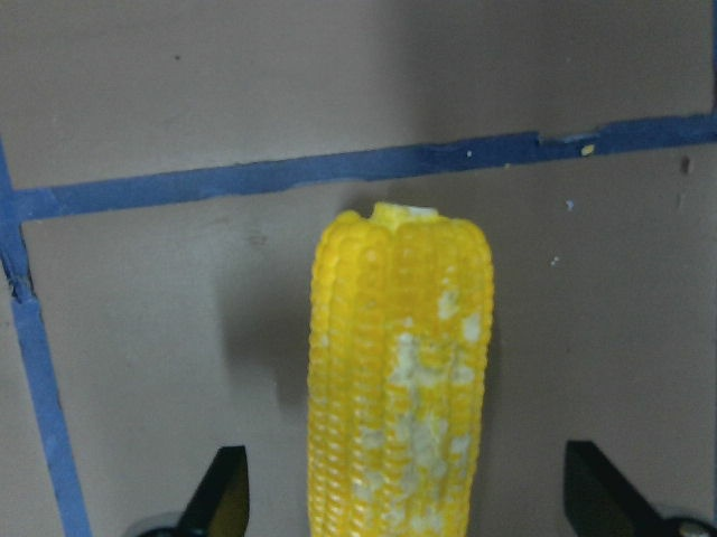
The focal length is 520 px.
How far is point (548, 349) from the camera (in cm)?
17.9
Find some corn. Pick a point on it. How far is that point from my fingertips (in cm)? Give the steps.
Where the fingertips would meet: at (401, 456), depth ≈ 16.0 cm
Corn: at (401, 284), depth ≈ 13.3 cm
Ahead = object depth - fingertip depth = 13.3 - 16.0 = -2.7 cm
Right of the fingertips ≈ -0.2 cm
Down from the fingertips ≈ -5.4 cm
Distance = sqrt(ahead^2 + right^2 + down^2) = sqrt((-2.7)^2 + (-0.2)^2 + (-5.4)^2) = 6.0 cm
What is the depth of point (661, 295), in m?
0.175
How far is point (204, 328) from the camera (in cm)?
17.6
